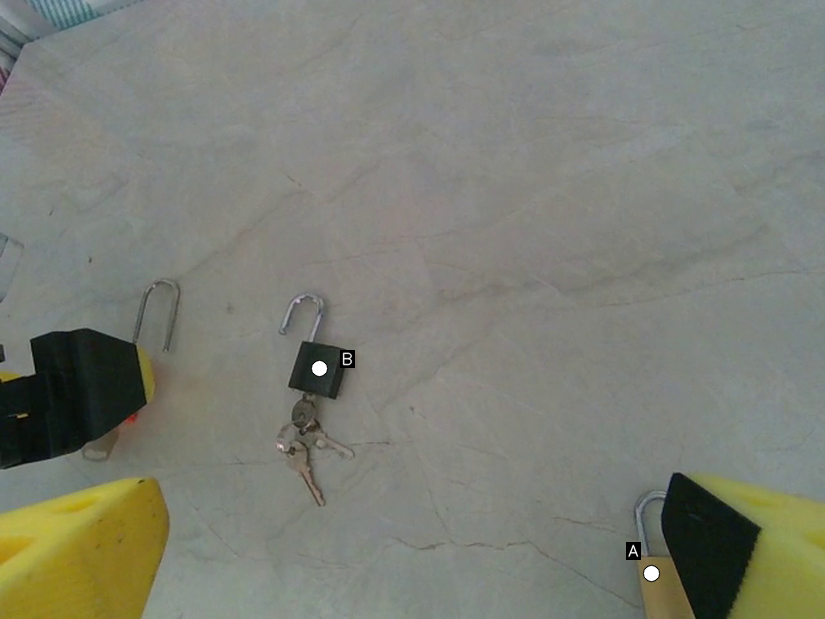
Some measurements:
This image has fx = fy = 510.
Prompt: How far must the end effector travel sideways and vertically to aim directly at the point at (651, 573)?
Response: About 9.1 cm to the right and 10.1 cm down.

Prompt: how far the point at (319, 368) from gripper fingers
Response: Looks like 19.5 cm.

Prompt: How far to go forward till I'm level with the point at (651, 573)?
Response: About 6.0 cm, forward only.

